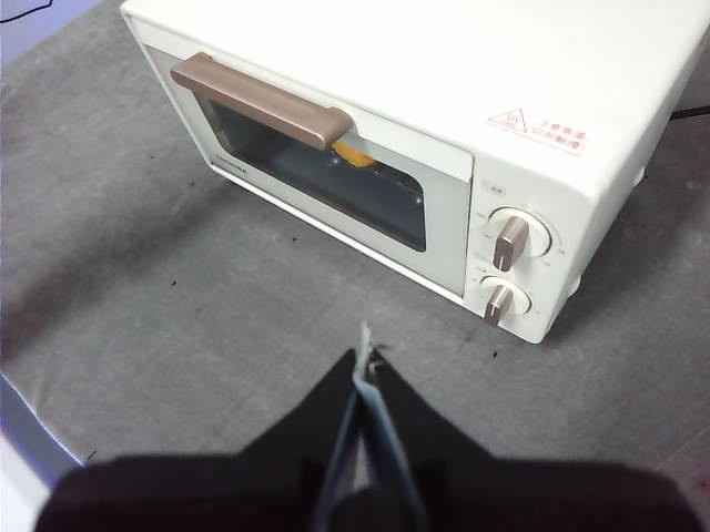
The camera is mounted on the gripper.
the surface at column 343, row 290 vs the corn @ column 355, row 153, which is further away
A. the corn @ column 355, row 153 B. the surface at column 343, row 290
B. the surface at column 343, row 290
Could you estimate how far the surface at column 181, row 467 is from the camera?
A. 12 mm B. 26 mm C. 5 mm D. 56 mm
D. 56 mm
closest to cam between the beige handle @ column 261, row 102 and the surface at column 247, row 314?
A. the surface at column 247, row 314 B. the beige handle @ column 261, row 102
B. the beige handle @ column 261, row 102
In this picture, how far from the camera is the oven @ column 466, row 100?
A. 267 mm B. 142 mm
A. 267 mm
